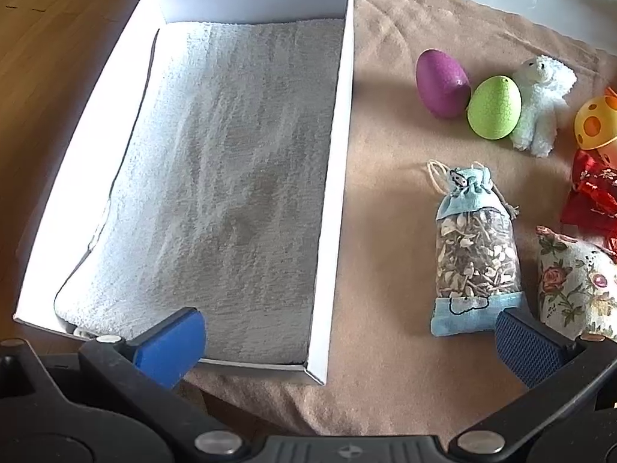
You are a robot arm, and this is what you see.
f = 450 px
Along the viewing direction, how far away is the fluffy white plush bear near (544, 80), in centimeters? approximately 40.7 cm
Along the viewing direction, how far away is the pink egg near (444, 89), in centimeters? approximately 39.6 cm
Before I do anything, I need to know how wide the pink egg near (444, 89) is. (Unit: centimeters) approximately 5.0 cm
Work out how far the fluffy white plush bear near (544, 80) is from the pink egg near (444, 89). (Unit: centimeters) approximately 11.0 cm
